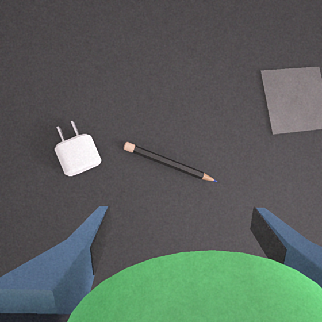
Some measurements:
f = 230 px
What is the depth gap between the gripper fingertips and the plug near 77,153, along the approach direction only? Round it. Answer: 8 cm
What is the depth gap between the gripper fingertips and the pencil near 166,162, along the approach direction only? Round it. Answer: 9 cm
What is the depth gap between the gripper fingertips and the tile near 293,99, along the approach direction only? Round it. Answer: 14 cm
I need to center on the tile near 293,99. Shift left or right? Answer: Right
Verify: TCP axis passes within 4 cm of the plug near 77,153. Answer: No
